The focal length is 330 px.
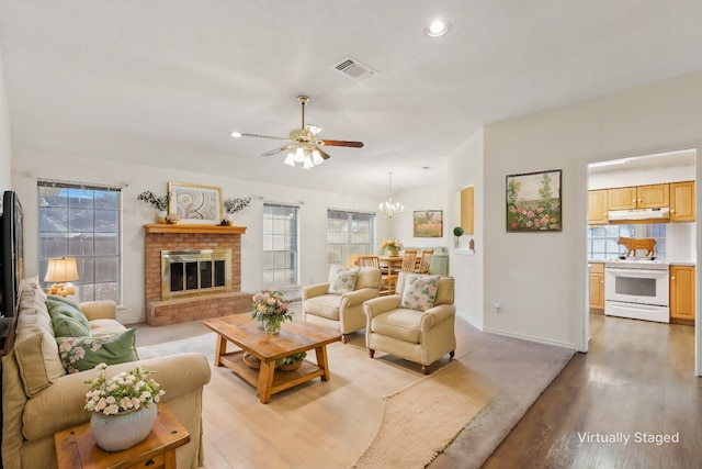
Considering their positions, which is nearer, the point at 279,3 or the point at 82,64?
the point at 279,3

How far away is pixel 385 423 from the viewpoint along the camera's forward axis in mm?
2365

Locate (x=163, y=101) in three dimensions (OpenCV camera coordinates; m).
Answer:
(-1.96, -1.39, 3.50)

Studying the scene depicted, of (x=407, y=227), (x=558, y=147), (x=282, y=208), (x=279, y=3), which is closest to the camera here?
(x=279, y=3)

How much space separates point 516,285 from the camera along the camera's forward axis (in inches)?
167

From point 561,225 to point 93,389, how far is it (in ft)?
14.4

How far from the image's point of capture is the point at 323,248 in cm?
765

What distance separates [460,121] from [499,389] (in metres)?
3.09

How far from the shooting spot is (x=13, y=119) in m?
3.73

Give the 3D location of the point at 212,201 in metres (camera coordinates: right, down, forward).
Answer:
(-2.43, -0.58, 5.85)

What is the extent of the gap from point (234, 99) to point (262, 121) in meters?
0.62

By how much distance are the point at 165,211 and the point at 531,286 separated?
17.9ft

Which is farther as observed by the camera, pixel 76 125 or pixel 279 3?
pixel 76 125

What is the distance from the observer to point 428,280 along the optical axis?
145 inches

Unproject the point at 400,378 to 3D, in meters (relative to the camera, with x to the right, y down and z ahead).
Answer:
(0.46, 1.34, 3.11)

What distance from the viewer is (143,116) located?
3885mm

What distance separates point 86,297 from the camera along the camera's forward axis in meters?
4.85

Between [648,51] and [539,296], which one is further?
[539,296]

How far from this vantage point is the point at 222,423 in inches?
94.0

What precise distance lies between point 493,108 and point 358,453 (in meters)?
3.69

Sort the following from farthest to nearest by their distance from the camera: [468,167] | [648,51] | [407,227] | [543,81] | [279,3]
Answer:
[407,227] > [468,167] > [543,81] > [648,51] > [279,3]

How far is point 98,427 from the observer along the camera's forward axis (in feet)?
4.43

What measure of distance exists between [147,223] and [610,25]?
19.4ft
